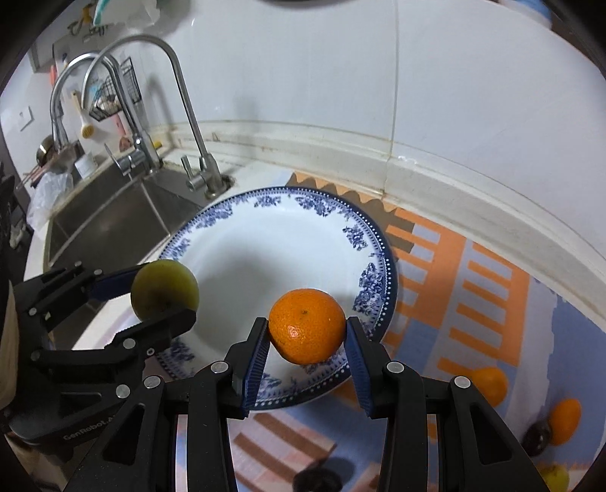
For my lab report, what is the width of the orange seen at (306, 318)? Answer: 38 millimetres or so.
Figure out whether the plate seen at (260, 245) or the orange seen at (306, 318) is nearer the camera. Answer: The nearer one is the orange.
